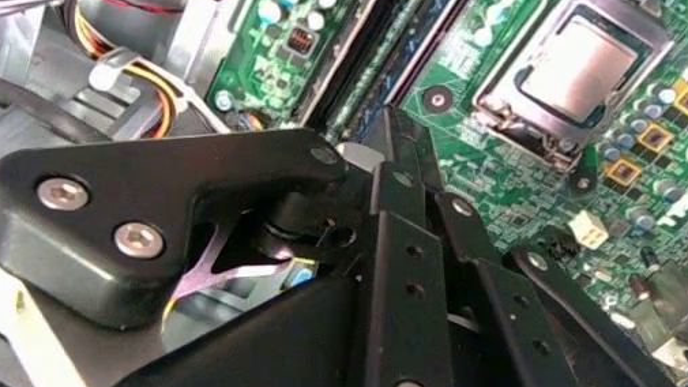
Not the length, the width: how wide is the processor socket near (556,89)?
My estimate is 6.7 cm.
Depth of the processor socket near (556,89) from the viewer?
That's 20.6 cm.
